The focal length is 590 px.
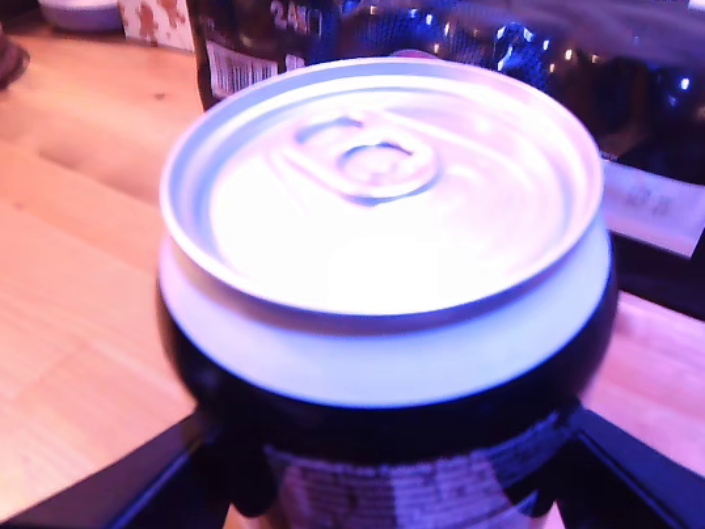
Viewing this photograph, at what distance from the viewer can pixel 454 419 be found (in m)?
0.063

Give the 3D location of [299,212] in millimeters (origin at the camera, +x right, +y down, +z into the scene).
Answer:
(-6, -6, 68)

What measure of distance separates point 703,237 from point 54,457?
0.306 meters

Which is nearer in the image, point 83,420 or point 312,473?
point 312,473

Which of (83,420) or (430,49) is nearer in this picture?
(83,420)

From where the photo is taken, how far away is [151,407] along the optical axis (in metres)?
0.272

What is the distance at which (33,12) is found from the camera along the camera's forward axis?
66.8cm

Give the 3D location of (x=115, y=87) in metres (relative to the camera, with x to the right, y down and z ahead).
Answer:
(-0.204, -0.153, 0.532)

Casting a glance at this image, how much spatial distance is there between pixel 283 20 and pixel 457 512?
0.343 metres

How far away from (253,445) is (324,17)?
319 millimetres

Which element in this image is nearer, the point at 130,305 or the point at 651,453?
the point at 651,453

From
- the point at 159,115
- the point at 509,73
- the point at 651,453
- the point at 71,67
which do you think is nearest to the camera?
the point at 651,453

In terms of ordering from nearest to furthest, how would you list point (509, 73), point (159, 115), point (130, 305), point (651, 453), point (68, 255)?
point (651, 453) → point (509, 73) → point (130, 305) → point (68, 255) → point (159, 115)

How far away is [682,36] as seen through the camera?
28.1 cm

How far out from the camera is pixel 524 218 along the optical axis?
0.065m

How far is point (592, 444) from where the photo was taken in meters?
0.100

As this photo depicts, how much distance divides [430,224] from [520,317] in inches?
0.55

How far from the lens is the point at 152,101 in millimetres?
510

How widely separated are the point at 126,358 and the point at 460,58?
22.6cm

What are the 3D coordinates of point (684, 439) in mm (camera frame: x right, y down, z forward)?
(143, 75, 248)

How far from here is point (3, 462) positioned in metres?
0.254

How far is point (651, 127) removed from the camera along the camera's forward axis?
265 mm

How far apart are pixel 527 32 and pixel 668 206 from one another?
108 millimetres
